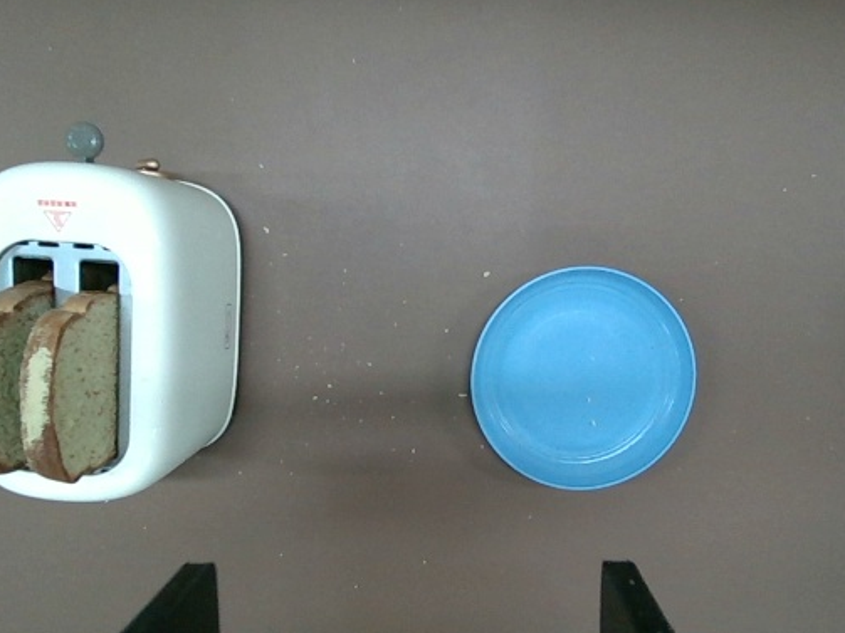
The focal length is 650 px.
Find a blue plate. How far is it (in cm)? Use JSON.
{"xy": [583, 381], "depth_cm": 58.6}
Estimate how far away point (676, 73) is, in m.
0.564
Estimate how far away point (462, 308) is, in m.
0.581
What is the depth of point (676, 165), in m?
0.573
